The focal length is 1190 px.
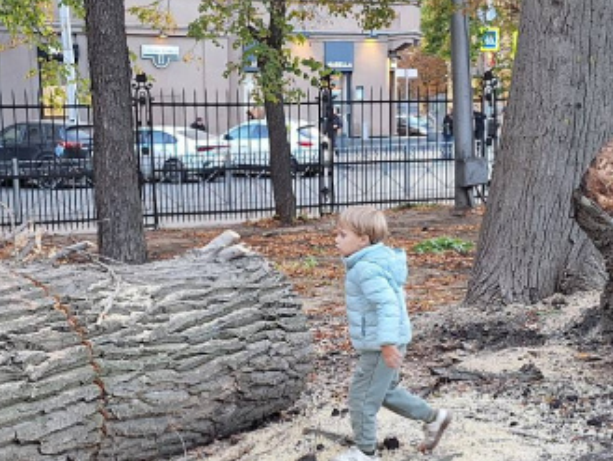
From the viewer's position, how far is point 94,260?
5.70 m

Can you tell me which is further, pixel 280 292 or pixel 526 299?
pixel 526 299

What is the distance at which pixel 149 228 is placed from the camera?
18024 mm

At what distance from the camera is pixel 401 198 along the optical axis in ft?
68.7

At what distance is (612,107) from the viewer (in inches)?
338

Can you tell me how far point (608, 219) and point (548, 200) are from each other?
6.59 feet

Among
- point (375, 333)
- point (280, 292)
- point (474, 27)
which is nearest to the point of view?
point (375, 333)

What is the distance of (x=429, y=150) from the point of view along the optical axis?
2320 cm

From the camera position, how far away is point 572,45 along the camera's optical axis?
8.38 m

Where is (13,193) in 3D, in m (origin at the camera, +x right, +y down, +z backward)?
(-4.38, -0.54, -17.97)

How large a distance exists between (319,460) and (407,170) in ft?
53.1

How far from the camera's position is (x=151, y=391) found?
17.3 ft

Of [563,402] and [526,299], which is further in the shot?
[526,299]

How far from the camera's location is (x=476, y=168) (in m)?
18.5

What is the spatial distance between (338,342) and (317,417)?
7.44ft

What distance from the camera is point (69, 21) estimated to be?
35340mm

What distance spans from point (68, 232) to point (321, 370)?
11.2 m

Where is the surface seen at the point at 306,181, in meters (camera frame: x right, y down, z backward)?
(0.00, -0.95, -24.15)

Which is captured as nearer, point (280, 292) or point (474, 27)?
point (280, 292)

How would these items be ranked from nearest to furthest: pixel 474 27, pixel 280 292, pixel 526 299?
pixel 280 292, pixel 526 299, pixel 474 27

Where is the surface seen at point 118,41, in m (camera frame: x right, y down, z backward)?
(-1.69, -1.67, -10.86)

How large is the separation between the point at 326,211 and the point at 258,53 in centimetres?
378

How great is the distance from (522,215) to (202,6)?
9.22m
